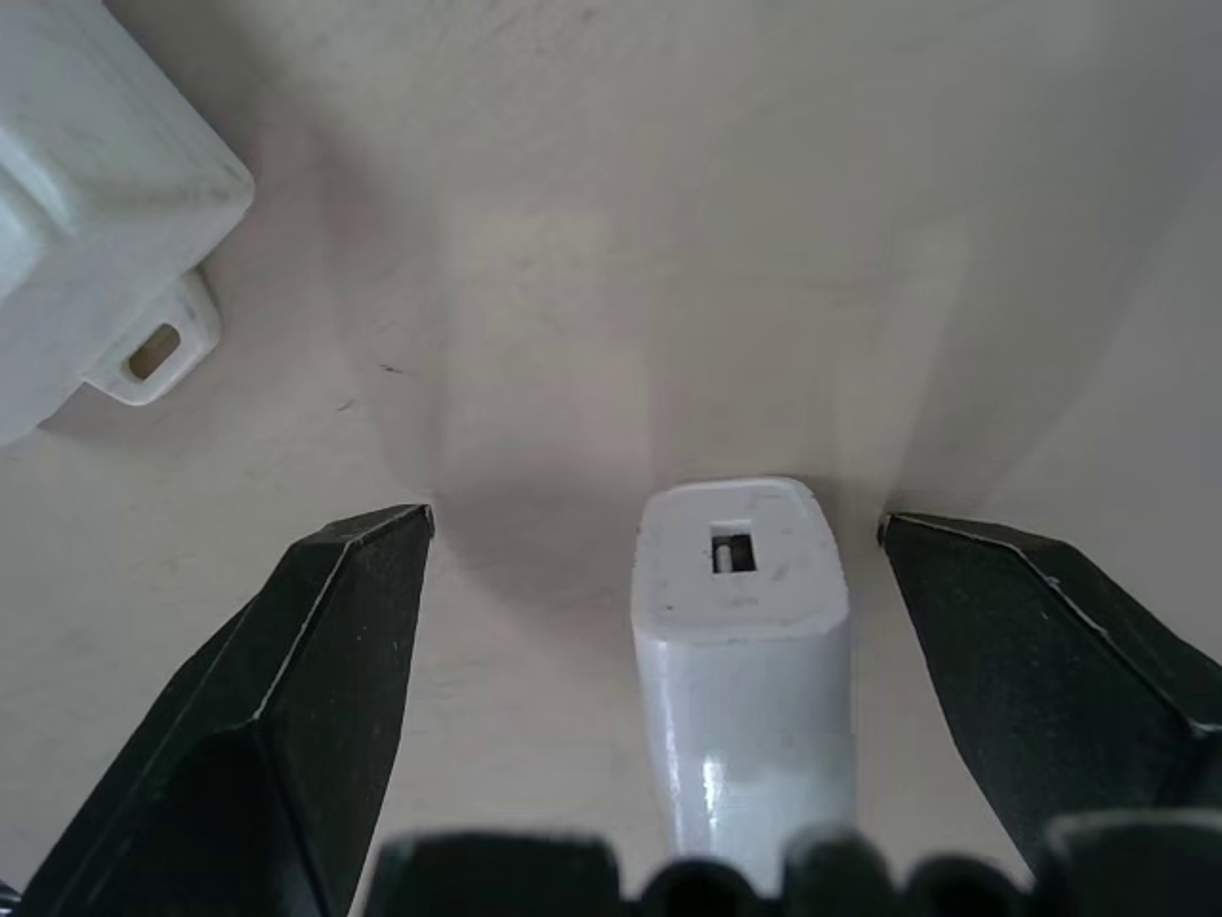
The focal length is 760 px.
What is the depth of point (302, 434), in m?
0.106
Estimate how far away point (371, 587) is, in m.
0.080
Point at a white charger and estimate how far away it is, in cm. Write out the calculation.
Pixel: (741, 633)
Endpoints: (642, 690), (850, 679)
Span in the image = √((850 − 642)² + (690 − 679)²) = 208 px
Actual span ≈ 2.3 cm
Depth = focal length × actual span / span in the image = 760 × 2.3 / 208 = 8.4 cm
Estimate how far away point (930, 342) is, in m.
0.094
